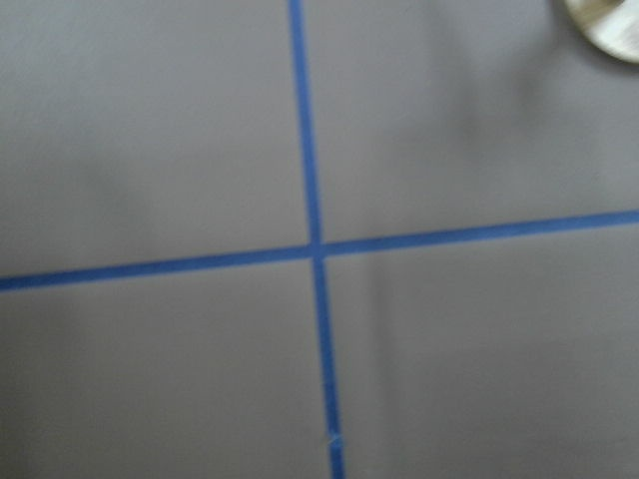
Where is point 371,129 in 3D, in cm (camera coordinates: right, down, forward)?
(3.7, -8.1, 33.3)

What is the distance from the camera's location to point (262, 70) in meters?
0.333

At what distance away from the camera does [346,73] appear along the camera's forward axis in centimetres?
33.3

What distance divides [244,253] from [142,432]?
14.7cm

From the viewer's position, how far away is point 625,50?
325 millimetres

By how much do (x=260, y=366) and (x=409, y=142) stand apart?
19.3 centimetres

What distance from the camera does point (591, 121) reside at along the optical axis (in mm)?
332

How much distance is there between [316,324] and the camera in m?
0.333

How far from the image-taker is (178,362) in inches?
13.08

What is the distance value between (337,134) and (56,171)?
0.204 metres

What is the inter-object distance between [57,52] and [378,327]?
0.305m

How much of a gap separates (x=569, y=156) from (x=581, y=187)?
0.024 meters

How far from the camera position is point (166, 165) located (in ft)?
1.092

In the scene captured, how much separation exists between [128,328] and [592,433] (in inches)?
13.45

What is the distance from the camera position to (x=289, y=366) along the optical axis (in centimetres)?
33.2

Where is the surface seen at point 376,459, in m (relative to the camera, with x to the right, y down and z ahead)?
(0.041, 0.156, 0.332)

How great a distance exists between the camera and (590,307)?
1.091 feet

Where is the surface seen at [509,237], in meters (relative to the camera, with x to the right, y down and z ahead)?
(0.136, -0.004, 0.333)
